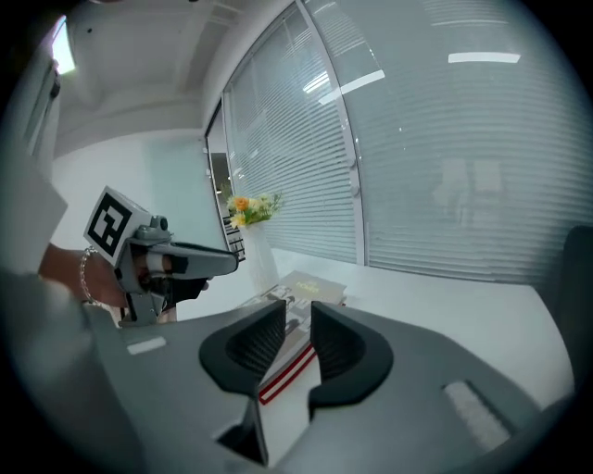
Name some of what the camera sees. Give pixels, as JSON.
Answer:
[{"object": "book", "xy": [310, 288]}]

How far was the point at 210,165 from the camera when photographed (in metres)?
1.827

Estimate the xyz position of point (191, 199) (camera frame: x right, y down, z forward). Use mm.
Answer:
(-1513, -468, 1683)

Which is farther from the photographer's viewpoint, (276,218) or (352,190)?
(276,218)

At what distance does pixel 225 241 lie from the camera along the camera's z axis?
2.035 metres

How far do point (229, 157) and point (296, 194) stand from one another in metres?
0.937

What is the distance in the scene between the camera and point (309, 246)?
0.708 metres

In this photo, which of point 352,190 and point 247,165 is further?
point 247,165

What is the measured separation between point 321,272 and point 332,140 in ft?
1.684

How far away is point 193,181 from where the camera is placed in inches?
66.31

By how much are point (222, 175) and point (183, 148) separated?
2.426ft

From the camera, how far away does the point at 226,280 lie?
56.6 centimetres

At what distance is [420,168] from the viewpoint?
1.003 feet

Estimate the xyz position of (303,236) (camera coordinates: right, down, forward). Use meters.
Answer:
(0.029, 0.022, 0.717)

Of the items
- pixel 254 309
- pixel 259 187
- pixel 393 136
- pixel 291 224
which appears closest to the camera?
pixel 254 309

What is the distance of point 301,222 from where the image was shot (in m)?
0.701

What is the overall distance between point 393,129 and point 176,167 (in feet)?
7.901

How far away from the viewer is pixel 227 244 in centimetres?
205.1
